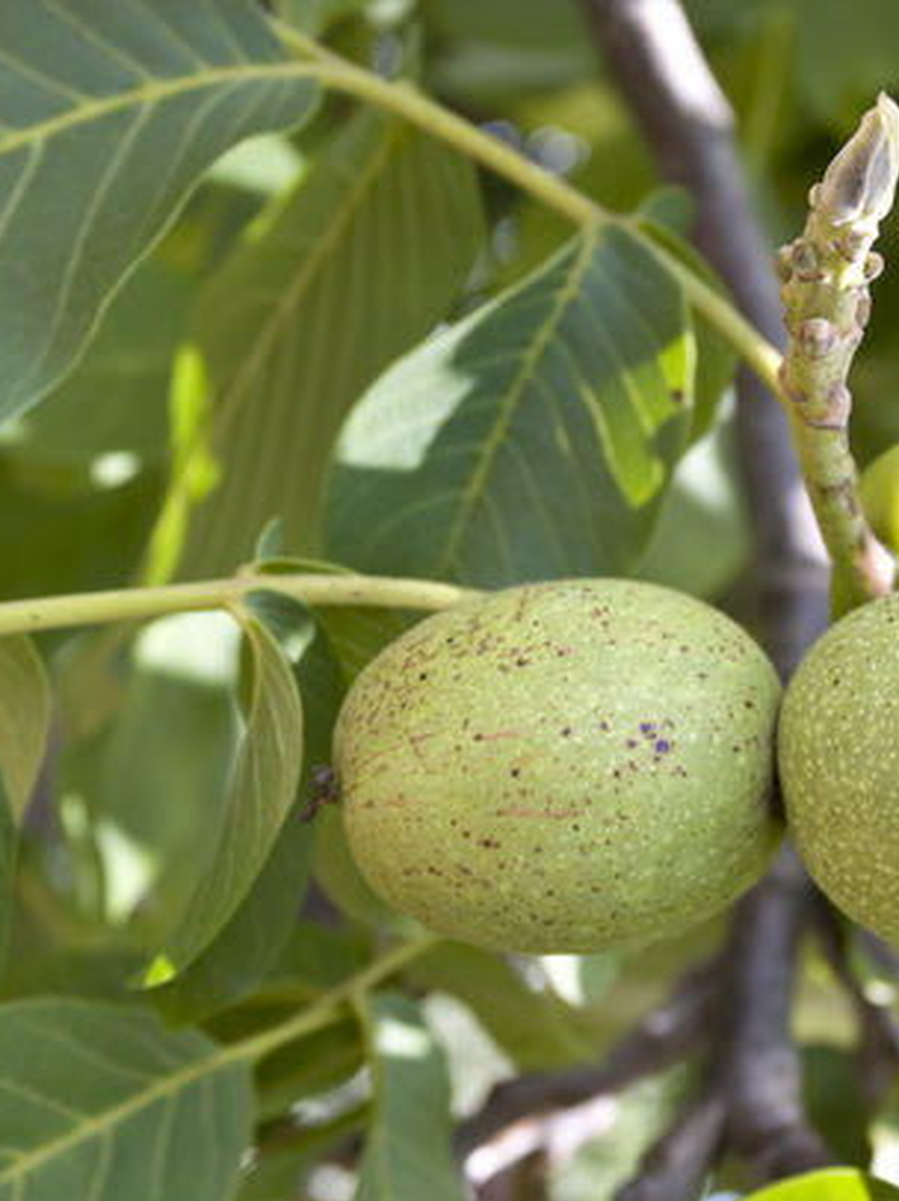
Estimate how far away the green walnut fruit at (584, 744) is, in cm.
36.5
